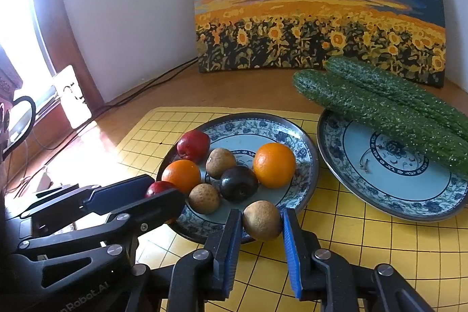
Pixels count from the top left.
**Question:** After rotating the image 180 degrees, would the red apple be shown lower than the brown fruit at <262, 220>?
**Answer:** yes

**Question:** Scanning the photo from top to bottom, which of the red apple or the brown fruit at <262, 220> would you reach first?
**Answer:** the red apple

